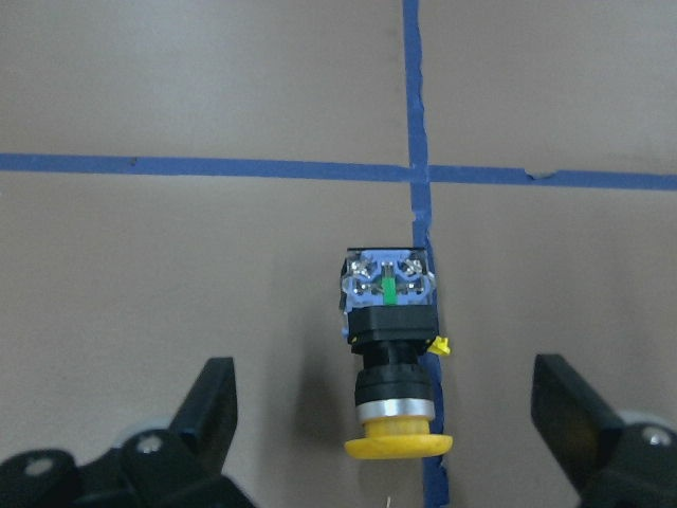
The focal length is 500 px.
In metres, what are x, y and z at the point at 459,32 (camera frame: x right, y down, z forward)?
(0.064, -0.126, 0.282)

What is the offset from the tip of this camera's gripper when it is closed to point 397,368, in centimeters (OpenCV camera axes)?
(0.7, 0.4, 2.2)

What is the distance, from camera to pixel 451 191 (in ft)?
0.797

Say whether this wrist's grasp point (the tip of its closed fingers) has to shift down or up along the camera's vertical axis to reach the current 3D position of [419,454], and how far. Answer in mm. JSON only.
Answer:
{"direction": "down", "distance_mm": 31}

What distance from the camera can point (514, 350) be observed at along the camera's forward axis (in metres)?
0.215

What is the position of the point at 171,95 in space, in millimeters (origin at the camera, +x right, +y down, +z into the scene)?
(-90, -81, 254)

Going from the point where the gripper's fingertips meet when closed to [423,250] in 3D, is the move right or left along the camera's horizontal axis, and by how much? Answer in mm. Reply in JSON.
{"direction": "right", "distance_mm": 20}

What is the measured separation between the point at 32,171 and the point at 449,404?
0.716ft

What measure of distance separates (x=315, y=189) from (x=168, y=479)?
6.56 inches

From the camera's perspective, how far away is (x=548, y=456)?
0.653ft

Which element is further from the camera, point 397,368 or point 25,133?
point 25,133

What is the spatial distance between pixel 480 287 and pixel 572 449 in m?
0.112

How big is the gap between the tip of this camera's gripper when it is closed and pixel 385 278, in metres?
0.046

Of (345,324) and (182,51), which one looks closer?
(345,324)

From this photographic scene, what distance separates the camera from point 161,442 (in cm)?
10.1

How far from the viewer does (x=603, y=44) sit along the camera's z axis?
0.285 meters

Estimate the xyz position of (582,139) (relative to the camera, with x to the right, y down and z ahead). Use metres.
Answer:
(0.124, -0.059, 0.259)

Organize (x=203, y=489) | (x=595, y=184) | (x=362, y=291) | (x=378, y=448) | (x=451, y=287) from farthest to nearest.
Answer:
(x=595, y=184) → (x=451, y=287) → (x=362, y=291) → (x=378, y=448) → (x=203, y=489)

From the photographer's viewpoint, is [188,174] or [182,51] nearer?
[188,174]

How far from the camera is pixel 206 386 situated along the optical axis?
0.127m

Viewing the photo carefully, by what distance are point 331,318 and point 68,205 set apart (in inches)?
5.21

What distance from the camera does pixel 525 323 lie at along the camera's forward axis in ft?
0.720

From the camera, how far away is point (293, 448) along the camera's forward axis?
195mm

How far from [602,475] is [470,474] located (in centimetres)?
12.2

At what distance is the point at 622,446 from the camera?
0.100 metres

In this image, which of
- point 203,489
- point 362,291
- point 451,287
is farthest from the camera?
point 451,287

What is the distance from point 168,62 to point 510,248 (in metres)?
0.200
